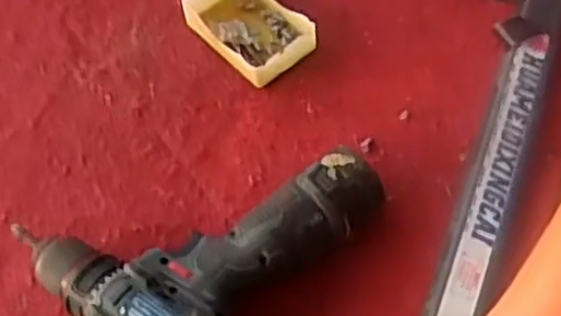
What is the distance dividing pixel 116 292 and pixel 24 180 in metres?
0.161

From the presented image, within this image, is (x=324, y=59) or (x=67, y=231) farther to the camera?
(x=324, y=59)

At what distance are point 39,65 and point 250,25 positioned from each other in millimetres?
177

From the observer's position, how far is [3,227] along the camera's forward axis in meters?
0.550

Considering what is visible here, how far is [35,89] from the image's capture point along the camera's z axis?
618mm

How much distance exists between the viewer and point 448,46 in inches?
24.52

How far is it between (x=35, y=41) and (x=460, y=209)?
38.1cm

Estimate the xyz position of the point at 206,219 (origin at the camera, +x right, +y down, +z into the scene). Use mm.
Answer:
(-54, 45, 549)

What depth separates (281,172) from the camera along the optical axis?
553mm

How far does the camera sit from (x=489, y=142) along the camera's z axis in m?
0.549

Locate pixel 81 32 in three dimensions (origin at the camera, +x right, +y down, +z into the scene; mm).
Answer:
(-169, -106, 657)

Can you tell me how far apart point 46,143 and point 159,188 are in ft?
0.331

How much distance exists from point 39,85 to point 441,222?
340 mm

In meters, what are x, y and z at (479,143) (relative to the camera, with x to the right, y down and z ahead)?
(0.150, -0.010, 0.552)

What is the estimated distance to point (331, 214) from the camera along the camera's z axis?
19.23 inches

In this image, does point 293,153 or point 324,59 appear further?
point 324,59

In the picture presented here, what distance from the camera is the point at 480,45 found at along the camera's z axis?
0.619 m

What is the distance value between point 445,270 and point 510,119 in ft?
0.449

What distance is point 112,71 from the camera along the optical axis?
614 mm

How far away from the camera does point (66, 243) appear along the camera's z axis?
0.496 m
